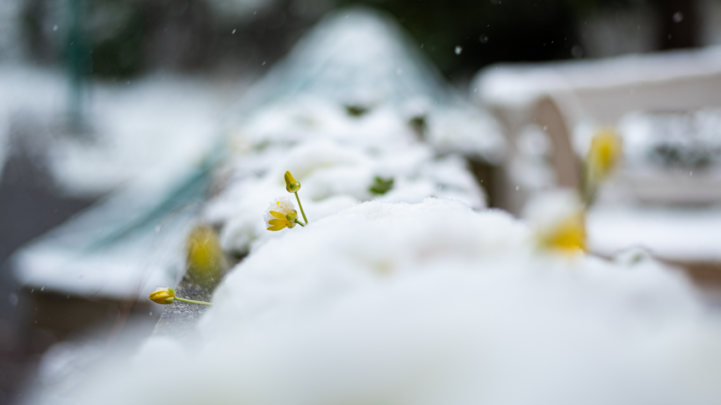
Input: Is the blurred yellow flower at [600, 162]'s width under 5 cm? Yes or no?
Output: yes
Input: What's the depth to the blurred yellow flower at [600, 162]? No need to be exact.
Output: 53 cm
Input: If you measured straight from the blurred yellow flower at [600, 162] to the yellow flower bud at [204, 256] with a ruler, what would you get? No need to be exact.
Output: 35 cm
